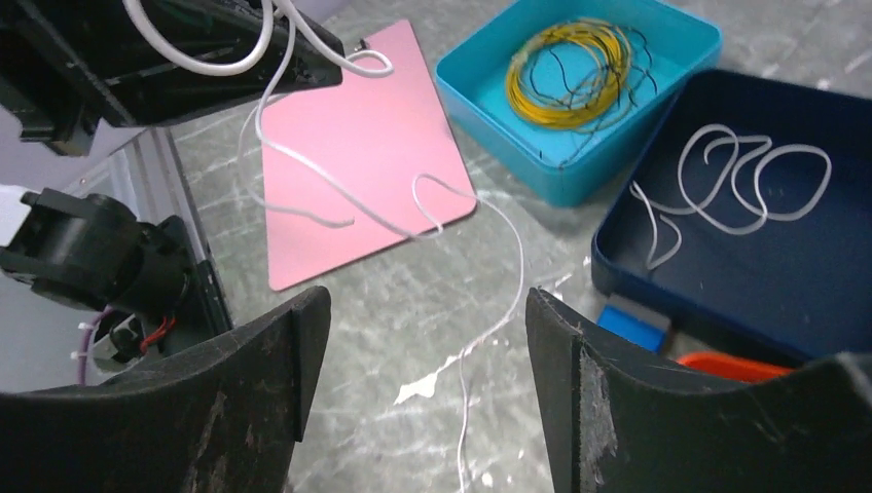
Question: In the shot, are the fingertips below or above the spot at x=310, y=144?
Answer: below

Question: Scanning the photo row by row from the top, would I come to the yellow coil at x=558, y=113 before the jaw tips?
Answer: yes

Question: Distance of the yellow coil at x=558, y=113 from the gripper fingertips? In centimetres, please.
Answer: 31.9 centimeters

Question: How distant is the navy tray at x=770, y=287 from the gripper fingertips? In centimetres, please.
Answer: 28.2 centimeters

